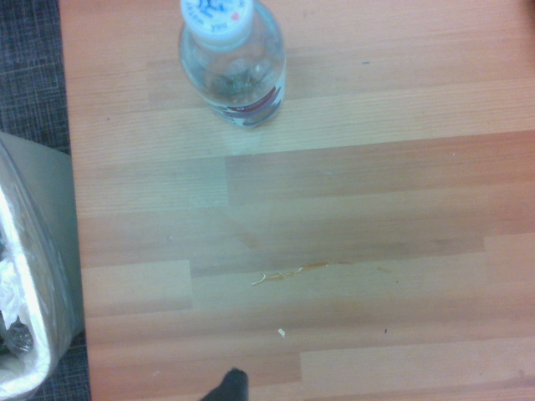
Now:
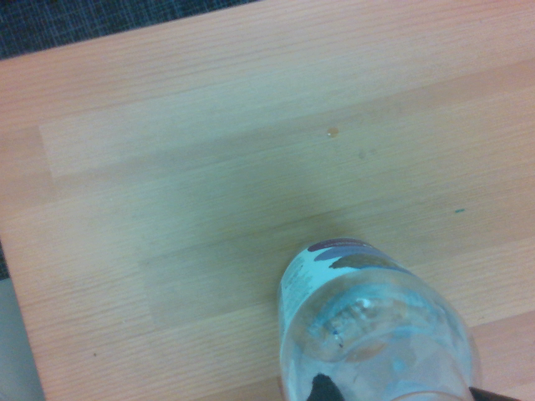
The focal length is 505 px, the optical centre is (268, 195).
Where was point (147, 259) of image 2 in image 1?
[152, 62]
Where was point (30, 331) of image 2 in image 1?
[69, 96]
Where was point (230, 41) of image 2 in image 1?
out of view
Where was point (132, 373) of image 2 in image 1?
[130, 136]
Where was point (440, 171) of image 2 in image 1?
[357, 34]
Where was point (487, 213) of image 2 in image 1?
[386, 67]
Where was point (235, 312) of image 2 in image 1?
[203, 108]
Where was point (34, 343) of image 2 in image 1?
[71, 104]
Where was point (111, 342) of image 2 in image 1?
[120, 112]
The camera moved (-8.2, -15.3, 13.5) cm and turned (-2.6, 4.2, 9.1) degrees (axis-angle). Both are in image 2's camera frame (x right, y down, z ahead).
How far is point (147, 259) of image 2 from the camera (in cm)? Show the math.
In image 1: (152, 62)
Lens distortion: small
With the camera's turn undone = (152, 62) rotated by (2.6, -4.2, -9.1) degrees = (88, 58)
Shift in y = 58 - 259 = -201 px
Pixels from centre = 58 - 195 = -137 px
Depth = (focal length * move down - pixels from centre * move ahead) / shift = (505 * (-15.3) - (-137) * 13.5) / (-201) = (-7726.5 - (-1849.5)) / (-201) = -5877 / (-201) = 29.2 cm
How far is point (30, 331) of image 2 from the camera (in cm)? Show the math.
In image 1: (69, 96)
Lens distortion: small
With the camera's turn undone = (69, 96) rotated by (2.6, -4.2, -9.1) degrees = (7, 106)
Shift in y = 106 - 331 = -225 px
Pixels from centre = 106 - 195 = -89 px
Depth = (focal length * move down - pixels from centre * move ahead) / shift = (505 * (-15.3) - (-89) * 13.5) / (-225) = (-7726.5 - (-1201.5)) / (-225) = -6525 / (-225) = 29.0 cm
